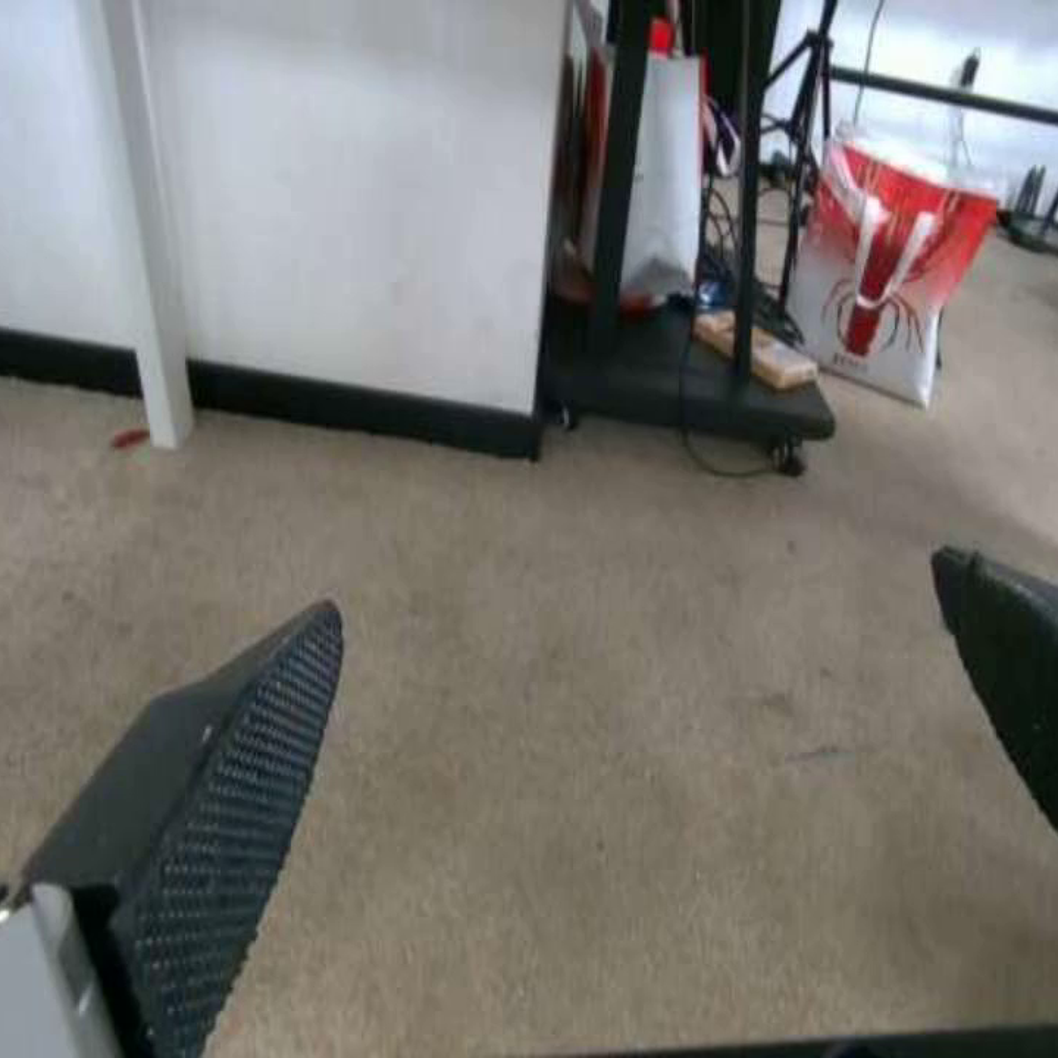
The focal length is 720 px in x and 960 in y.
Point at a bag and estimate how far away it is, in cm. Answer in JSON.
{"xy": [898, 225], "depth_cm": 117.8}
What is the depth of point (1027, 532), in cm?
99.7
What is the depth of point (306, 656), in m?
0.106
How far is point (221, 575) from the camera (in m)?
0.680
